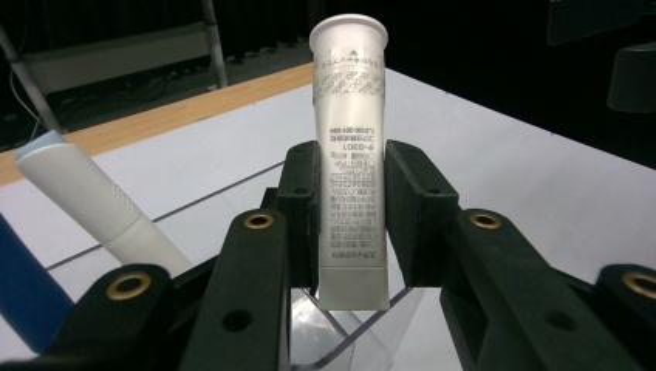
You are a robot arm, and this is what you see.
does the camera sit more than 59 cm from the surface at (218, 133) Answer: No.
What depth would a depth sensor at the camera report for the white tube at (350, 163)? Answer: 9.1 cm.
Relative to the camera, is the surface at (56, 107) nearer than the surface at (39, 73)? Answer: No.
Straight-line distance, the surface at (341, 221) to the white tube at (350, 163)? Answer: 1.6 cm.
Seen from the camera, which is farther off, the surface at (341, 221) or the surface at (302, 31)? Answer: The surface at (302, 31).
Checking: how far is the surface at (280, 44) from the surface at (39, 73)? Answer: 153.7 cm.
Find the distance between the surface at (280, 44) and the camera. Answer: 247.0 cm.
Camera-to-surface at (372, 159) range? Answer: 9.3 cm.
